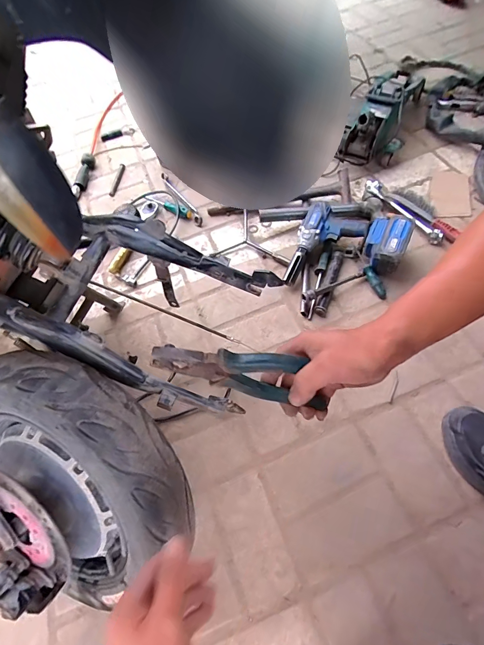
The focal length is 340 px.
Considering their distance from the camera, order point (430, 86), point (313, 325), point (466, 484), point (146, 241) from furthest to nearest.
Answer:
point (430, 86)
point (313, 325)
point (466, 484)
point (146, 241)

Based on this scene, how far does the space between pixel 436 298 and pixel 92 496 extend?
44.2cm

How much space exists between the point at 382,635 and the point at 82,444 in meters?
0.511

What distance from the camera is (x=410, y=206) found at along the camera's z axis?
89.4 cm

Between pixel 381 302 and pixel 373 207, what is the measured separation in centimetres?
27.6

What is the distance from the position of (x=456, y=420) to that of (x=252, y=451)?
1.174 feet

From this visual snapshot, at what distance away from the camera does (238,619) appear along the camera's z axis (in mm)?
531

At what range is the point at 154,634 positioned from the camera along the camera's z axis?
0.244m

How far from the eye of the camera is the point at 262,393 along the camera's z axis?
361 mm

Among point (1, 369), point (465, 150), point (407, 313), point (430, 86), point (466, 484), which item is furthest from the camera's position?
point (430, 86)

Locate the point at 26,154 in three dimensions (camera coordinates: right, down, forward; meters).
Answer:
(-0.107, -0.084, 0.172)

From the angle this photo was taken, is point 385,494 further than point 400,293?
No

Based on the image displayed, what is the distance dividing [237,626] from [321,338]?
0.498m

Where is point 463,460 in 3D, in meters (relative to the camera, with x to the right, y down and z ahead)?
(0.371, 0.231, 0.577)

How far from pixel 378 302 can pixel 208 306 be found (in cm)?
39.5

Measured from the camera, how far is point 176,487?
1.309 ft

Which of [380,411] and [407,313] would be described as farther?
[380,411]

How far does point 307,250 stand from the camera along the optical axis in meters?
0.825

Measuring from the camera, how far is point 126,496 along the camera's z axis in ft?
1.217

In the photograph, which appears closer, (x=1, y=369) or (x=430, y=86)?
(x=1, y=369)

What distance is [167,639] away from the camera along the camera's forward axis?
243 millimetres

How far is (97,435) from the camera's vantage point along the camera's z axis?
369 mm

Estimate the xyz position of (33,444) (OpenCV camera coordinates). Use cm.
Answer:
(-25.9, 15.1, 42.8)
